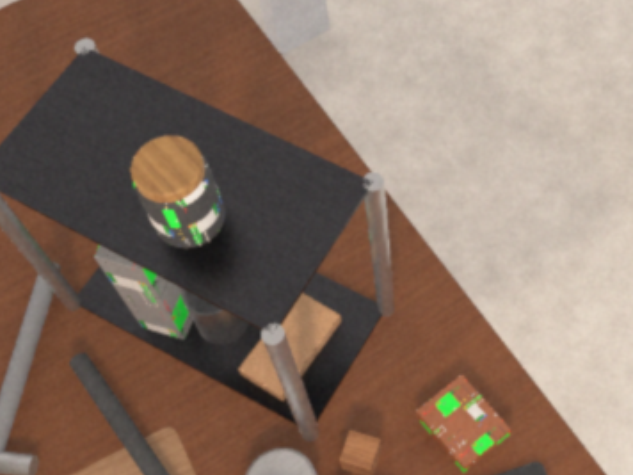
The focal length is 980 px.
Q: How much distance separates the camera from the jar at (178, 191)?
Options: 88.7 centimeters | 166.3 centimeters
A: 88.7 centimeters
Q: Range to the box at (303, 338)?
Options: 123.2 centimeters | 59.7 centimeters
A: 123.2 centimeters
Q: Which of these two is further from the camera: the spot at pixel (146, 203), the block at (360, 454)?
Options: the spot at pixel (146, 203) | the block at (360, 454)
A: the block at (360, 454)
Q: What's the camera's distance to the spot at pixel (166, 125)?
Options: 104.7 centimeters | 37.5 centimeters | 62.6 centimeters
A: 104.7 centimeters
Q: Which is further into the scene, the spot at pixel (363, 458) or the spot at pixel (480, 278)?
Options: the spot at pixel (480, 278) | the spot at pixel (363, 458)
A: the spot at pixel (480, 278)
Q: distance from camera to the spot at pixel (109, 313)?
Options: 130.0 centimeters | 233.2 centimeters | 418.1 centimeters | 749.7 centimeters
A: 130.0 centimeters
